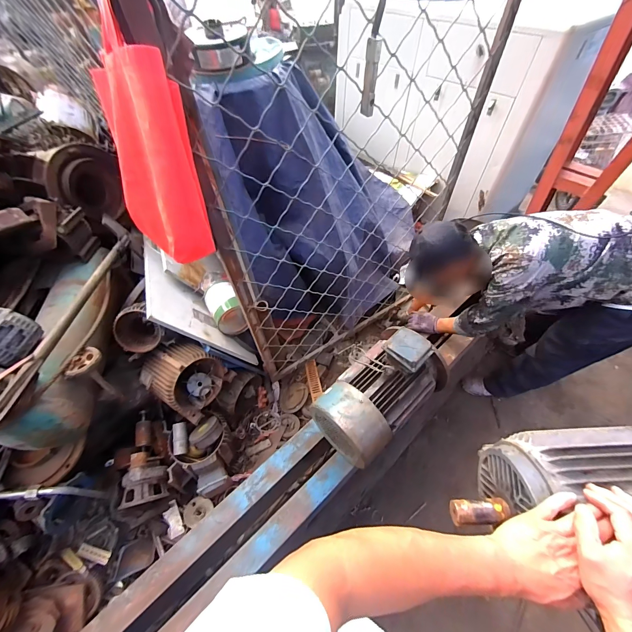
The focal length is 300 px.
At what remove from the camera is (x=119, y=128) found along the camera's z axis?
590mm

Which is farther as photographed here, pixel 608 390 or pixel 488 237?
pixel 608 390

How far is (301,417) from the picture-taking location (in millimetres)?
1526

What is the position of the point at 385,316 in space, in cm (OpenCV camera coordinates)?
(43.1, 0.4, 188.5)

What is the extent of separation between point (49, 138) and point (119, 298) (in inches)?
29.72

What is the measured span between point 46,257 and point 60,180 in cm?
34.9

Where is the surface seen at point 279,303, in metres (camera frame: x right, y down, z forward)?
(-0.140, -0.049, 1.149)

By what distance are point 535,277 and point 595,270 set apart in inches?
6.58

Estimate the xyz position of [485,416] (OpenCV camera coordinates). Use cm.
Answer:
(85.2, 50.6, 152.5)

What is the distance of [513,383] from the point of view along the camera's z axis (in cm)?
146.8

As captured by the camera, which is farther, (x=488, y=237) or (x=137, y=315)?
(x=137, y=315)

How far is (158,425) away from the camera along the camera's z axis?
132.4cm

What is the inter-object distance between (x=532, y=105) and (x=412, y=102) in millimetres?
1251

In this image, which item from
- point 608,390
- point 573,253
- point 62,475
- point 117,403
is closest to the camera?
point 573,253

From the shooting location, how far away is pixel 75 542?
1.16m

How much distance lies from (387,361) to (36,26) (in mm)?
2753

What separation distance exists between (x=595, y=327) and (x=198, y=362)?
4.781 feet

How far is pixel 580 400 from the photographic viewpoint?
1.53m

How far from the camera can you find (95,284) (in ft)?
3.70

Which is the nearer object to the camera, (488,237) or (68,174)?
(488,237)

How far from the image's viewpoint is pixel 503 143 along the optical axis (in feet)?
5.76

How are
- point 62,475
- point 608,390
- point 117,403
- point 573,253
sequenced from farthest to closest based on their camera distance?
point 608,390
point 117,403
point 62,475
point 573,253

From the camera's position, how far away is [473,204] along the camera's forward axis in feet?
6.78
